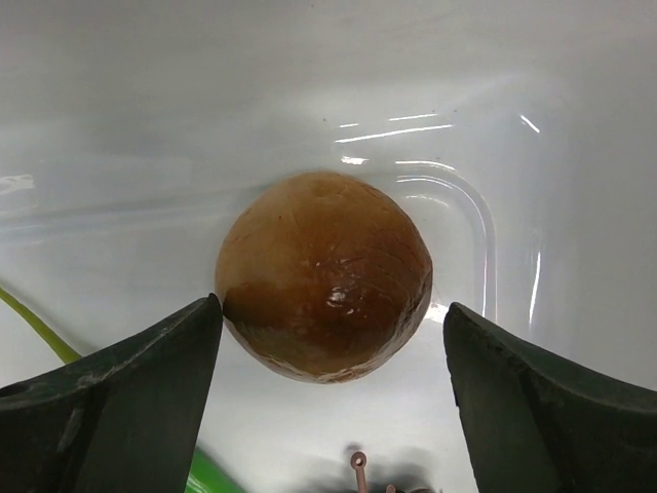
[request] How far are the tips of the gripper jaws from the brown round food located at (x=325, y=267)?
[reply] 3.2 cm
